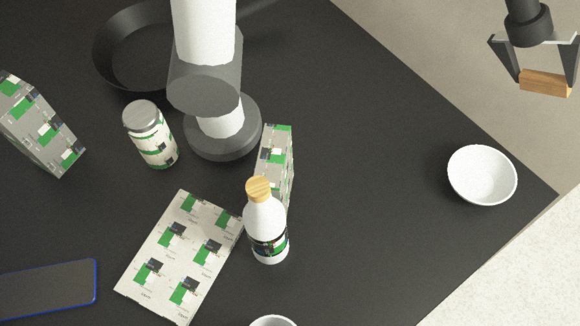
**Question:** Which is farther from the spot the photo was taken from, the box at <35, 127> or the bottle at <265, 222>? Reply in plain English.
**Answer:** The box is further.

**Question:** Quick one: the jar at <150, 133> or the point at <245, 88>, which is farther out from the camera? Reply in plain English.
**Answer:** The point at <245, 88> is further away.

**Question:** Which is closer to where the photo was taken from, the bowl at <481, 175> or the point at <571, 62>? Reply in plain English.
**Answer:** The point at <571, 62> is closest.

